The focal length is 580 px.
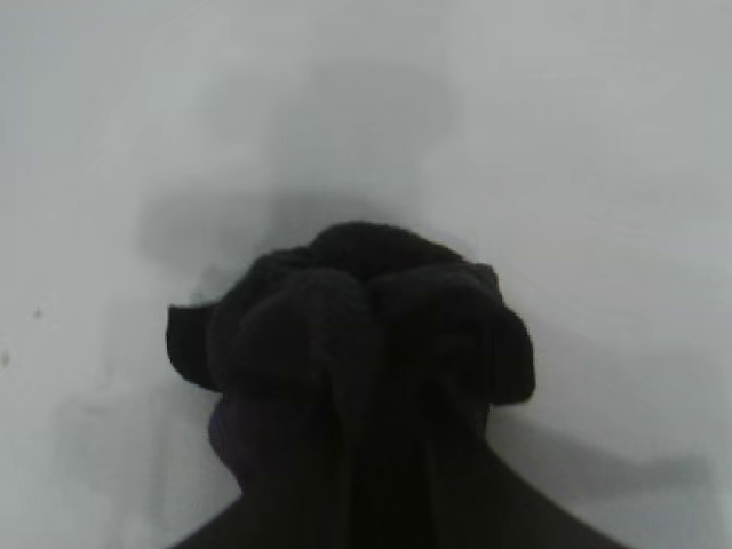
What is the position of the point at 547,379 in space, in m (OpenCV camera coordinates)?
(0.048, 0.032, 0.158)

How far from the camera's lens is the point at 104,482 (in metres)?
0.183

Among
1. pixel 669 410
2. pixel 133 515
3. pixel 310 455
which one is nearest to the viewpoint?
pixel 310 455

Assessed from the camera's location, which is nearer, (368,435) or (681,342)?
(368,435)

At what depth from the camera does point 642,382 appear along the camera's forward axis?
0.499ft

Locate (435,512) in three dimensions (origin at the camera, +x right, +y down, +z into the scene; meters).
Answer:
(0.008, 0.030, 0.071)

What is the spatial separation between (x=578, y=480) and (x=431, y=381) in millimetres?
67

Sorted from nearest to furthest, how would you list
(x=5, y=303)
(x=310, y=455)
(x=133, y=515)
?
(x=310, y=455) → (x=133, y=515) → (x=5, y=303)

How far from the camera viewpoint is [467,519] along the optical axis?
0.224 feet

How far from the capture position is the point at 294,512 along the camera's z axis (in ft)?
0.232

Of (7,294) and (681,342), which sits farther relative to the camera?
(7,294)

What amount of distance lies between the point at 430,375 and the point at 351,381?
1.5 centimetres

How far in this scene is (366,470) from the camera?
0.097 meters

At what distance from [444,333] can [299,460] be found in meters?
0.040

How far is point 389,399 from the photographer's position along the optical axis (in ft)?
0.332

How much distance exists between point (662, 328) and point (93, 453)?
17.3 centimetres

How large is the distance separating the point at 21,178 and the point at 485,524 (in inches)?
9.16

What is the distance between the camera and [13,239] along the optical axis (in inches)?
8.83

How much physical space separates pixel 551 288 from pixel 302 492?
11.0cm

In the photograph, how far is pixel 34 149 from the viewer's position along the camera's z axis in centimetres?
23.8

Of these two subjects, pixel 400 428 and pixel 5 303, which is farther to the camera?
pixel 5 303

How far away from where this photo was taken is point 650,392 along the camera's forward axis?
15.1 cm

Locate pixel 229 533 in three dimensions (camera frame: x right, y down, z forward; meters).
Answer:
(-0.016, 0.030, 0.066)
